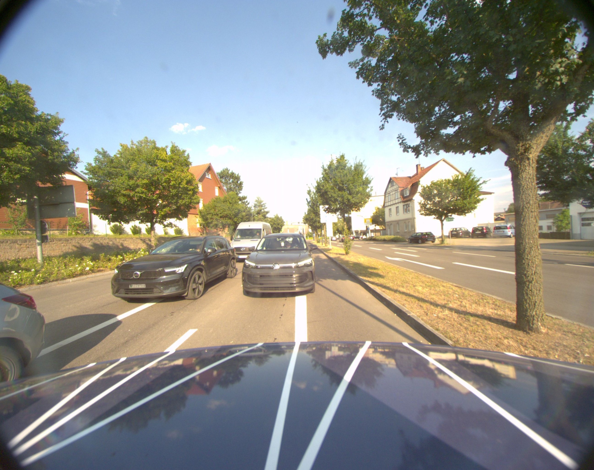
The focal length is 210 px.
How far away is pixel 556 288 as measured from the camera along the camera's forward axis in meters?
5.67

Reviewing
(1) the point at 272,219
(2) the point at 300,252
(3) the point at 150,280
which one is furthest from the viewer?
(1) the point at 272,219

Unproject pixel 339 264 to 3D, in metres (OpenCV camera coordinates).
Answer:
(2.05, 1.36, 10.44)

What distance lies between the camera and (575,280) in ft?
21.1

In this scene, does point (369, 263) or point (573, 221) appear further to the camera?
point (573, 221)

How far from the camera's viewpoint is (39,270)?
8241 mm

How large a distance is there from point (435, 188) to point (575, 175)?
33.5 feet

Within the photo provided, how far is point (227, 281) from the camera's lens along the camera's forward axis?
25.3ft

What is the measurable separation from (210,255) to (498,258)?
14.9 meters

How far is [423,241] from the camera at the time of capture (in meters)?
25.2

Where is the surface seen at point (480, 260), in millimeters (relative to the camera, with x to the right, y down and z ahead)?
(9905, 1230, 11344)

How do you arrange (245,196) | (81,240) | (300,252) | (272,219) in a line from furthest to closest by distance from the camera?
1. (272,219)
2. (245,196)
3. (81,240)
4. (300,252)

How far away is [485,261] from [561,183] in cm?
665

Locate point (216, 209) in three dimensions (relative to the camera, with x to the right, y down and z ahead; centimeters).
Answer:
(-964, -331, 2459)

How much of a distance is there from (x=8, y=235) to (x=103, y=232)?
690 centimetres

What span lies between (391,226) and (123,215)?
134 feet

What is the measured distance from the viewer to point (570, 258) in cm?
1075

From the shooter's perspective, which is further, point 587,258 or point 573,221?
point 573,221

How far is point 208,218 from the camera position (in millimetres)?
24415

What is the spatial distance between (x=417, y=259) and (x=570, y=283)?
6320 millimetres

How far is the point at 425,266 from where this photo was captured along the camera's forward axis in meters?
9.87

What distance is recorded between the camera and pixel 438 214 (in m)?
22.0

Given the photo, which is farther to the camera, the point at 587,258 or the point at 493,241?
the point at 493,241
